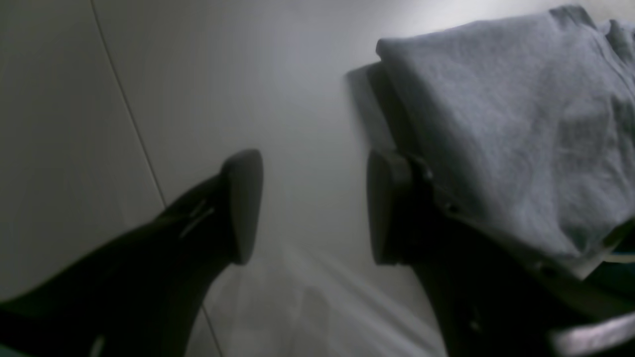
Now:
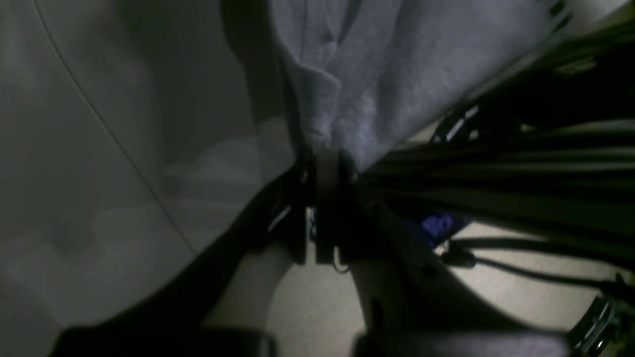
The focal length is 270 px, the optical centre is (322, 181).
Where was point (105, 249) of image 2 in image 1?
out of view
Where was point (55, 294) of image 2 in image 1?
out of view
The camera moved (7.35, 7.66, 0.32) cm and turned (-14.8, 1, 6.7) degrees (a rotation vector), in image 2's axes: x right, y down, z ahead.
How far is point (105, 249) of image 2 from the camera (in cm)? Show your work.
Same point in image 1: out of view, so can't triangulate
Depth ≈ 16.1 cm
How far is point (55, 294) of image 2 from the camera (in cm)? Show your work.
Same point in image 1: out of view, so can't triangulate
Depth ≈ 15.7 cm
